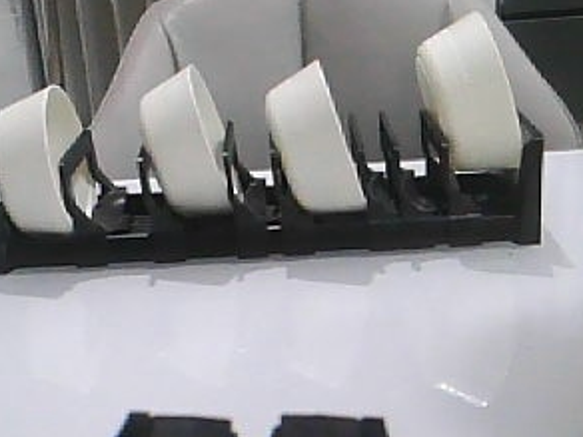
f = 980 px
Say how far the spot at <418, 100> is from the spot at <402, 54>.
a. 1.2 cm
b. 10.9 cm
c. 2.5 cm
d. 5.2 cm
d. 5.2 cm
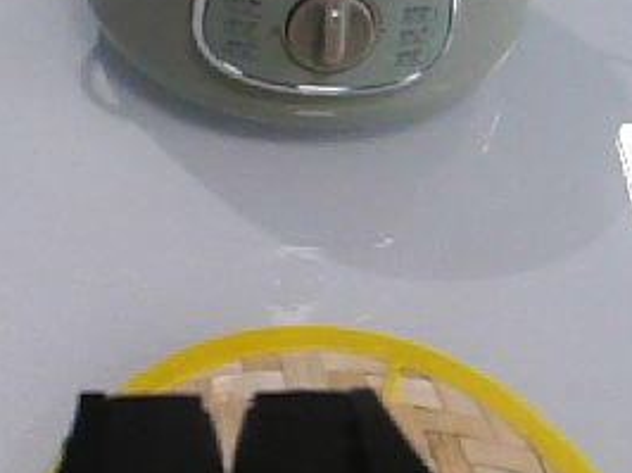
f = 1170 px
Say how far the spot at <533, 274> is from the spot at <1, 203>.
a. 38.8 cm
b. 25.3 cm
b. 25.3 cm
